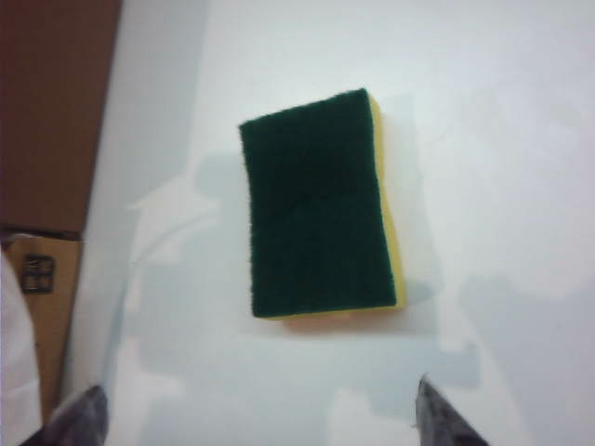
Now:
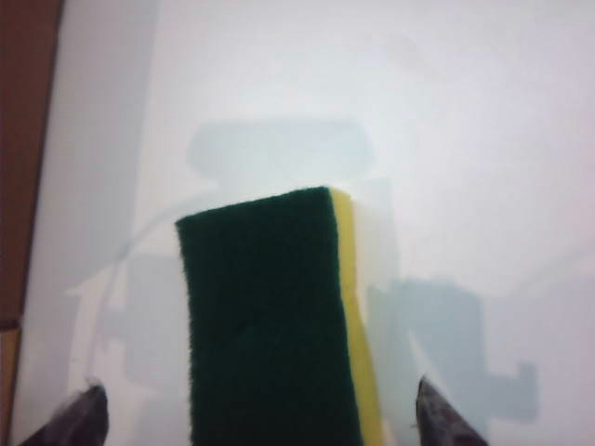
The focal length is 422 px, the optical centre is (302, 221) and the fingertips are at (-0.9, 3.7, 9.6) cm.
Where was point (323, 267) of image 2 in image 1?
[362, 150]
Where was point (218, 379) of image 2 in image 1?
[273, 244]
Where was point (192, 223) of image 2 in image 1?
[253, 126]
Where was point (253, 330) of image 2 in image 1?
[302, 205]
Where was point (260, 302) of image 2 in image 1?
[309, 183]
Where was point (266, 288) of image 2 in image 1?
[314, 172]
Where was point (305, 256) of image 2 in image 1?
[347, 144]
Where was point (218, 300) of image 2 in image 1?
[273, 184]
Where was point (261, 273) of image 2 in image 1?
[310, 161]
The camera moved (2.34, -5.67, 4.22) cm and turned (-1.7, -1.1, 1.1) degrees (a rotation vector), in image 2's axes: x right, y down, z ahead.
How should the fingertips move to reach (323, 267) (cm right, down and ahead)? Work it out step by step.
Same point in image 1: (362, 150)
Lens distortion: small
With the camera's turn undone = (362, 150) rotated by (1.7, 1.1, -1.1) degrees = (369, 136)
Disparity in y = 136 - 267 = -131 px
Pixels from centre = 136 - 221 = -85 px
Depth = (focal length * move down - pixels from centre * move ahead) / disparity = (422 * (-5.67) - (-85) * 4.22) / (-131) = (-2392.74 - (-358.7)) / (-131) = -2034.04 / (-131) = 15.5 cm
Right of the camera = (x - centre x) * depth / focal length = (323 - 302) * 15.5 / 422 = 0.8 cm
Down from the camera = (y - centre y) * depth / focal length = (267 - 221) * 15.5 / 422 = 1.7 cm
Offset = (right, down, depth) - fingertips = (0.8, 1.7, 15.5) - (-0.9, 3.7, 9.6) = (1.7, -2.0, 5.9) cm
Would closing now pinch that exact spot? no
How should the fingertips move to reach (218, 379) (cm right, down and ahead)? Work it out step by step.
Same point in image 1: (273, 244)
Lens distortion: small
With the camera's turn undone = (273, 244) rotated by (1.7, 1.1, -1.1) degrees = (281, 232)
Disparity in y = 232 - 379 = -147 px
Pixels from centre = 232 - 221 = 11 px
Depth = (focal length * move down - pixels from centre * move ahead) / disparity = (422 * (-5.67) - 11 * 4.22) / (-147) = (-2392.74 - 46.42) / (-147) = -2439.16 / (-147) = 16.6 cm
Right of the camera = (x - centre x) * depth / focal length = (218 - 302) * 16.6 / 422 = -3.3 cm
Down from the camera = (y - centre y) * depth / focal length = (379 - 221) * 16.6 / 422 = 6.2 cm
Offset = (right, down, depth) - fingertips = (-3.3, 6.2, 16.6) - (-0.9, 3.7, 9.6) = (-2.4, 2.5, 7.0) cm
Would closing now pinch that exact spot? no
